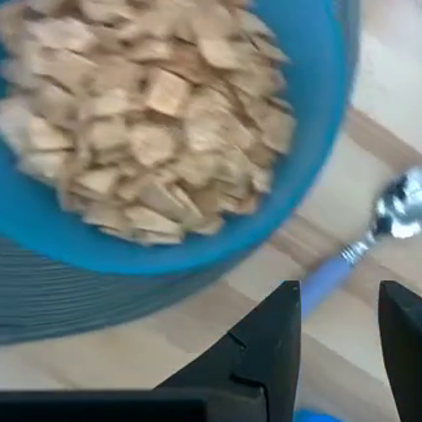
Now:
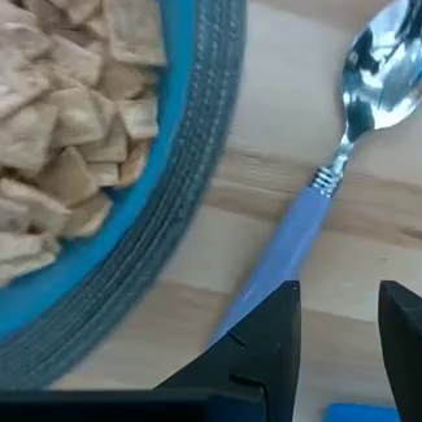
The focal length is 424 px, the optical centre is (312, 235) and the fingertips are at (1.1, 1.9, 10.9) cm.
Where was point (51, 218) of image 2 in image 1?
[188, 217]
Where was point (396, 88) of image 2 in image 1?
[412, 216]
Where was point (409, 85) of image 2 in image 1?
[421, 217]
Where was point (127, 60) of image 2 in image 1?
[267, 145]
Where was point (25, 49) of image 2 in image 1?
[221, 123]
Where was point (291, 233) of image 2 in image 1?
[317, 280]
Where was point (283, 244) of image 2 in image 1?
[310, 285]
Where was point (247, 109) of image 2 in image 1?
[316, 195]
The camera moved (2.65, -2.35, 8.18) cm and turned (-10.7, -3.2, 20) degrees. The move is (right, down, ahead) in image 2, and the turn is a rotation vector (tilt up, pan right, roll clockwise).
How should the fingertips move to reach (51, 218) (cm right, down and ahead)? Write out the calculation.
In image 1: (188, 217)
Lens distortion: small
Corrected for the turn = (188, 217) rotated by (10.7, 3.2, -20) degrees = (199, 179)
Parallax in x = 199 - 51 = 148 px
Pixels from centre = 199 - 312 = -113 px
Depth = (focal length * move right - pixels from centre * move ahead) / parallax = (424 * 2.65 - (-113) * 8.18) / 148 = (1123.6 - (-924.34)) / 148 = 2047.94 / 148 = 13.8 cm
Right of the camera = (x - centre x) * depth / focal length = (51 - 312) * 13.8 / 424 = -8.5 cm
Down from the camera = (y - centre y) * depth / focal length = (218 - 235) * 13.8 / 424 = -0.6 cm
From the fingertips = (right, down, depth) - fingertips = (-8.5, -0.6, 13.8) - (1.1, 1.9, 10.9) = (-9.6, -2.5, 2.9) cm
Would closing now pinch that exact spot? no
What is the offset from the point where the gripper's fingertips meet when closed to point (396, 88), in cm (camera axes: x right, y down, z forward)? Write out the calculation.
In image 1: (412, 216)
Lens distortion: small
Corrected for the turn = (412, 216) rotated by (10.7, 3.2, -20) degrees = (413, 96)
Parallax in x = 413 - 396 = 17 px
Pixels from centre = 413 - 312 = 101 px
Depth = (focal length * move right - pixels from centre * move ahead) / parallax = (424 * 2.65 - 101 * 8.18) / 17 = (1123.6 - 826.18) / 17 = 297.42 / 17 = 17.5 cm
Right of the camera = (x - centre x) * depth / focal length = (396 - 312) * 17.5 / 424 = 3.5 cm
Down from the camera = (y - centre y) * depth / focal length = (88 - 235) * 17.5 / 424 = -6.1 cm
From the fingertips = (right, down, depth) - fingertips = (3.5, -6.1, 17.5) - (1.1, 1.9, 10.9) = (2.4, -8.0, 6.6) cm
Would closing now pinch that exact spot? no
